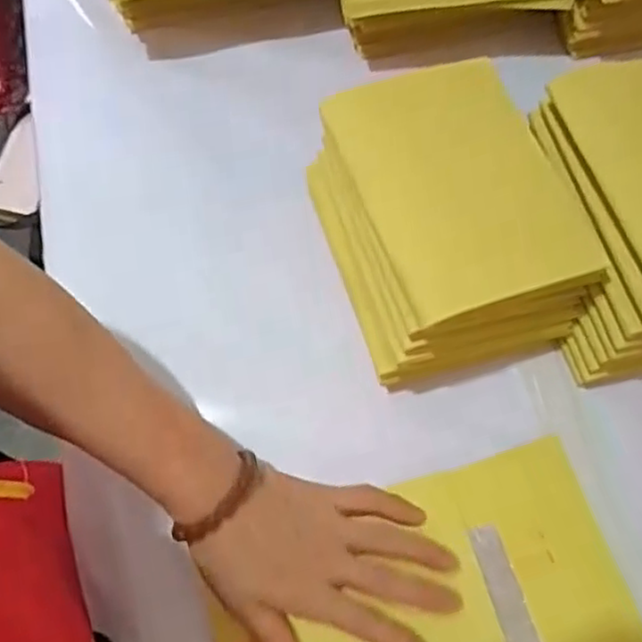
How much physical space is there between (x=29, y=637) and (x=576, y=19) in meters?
0.522

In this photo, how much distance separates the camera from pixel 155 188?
0.523 m

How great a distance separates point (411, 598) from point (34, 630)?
0.212 metres

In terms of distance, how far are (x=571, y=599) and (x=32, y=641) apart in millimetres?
296

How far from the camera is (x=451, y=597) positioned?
0.382 m

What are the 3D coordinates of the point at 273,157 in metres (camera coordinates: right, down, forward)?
(-0.036, -0.123, 0.508)

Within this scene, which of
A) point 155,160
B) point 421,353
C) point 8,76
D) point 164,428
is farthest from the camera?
point 8,76

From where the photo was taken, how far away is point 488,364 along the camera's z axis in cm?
43.8

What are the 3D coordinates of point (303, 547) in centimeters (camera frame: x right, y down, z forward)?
(-1.0, 12.4, 37.1)

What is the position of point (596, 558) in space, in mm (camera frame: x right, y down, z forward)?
(162, 140, 400)

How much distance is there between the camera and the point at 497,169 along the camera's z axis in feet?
1.246

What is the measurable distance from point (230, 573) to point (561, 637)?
0.629ft

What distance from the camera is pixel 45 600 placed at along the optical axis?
0.260 m

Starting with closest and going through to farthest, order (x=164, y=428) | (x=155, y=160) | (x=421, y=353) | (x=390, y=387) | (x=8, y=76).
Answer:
(x=164, y=428) < (x=421, y=353) < (x=390, y=387) < (x=155, y=160) < (x=8, y=76)

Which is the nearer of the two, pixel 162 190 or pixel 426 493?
pixel 426 493

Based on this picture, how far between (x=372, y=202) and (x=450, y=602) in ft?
0.763

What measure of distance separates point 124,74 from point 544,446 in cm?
42.1

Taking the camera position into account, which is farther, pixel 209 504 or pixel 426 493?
pixel 426 493

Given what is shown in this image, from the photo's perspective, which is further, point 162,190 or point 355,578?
point 162,190

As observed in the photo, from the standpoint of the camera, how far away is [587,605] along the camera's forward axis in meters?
0.391

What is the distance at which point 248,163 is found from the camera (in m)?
0.511

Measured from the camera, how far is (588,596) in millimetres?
393

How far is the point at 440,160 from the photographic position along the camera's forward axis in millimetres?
387
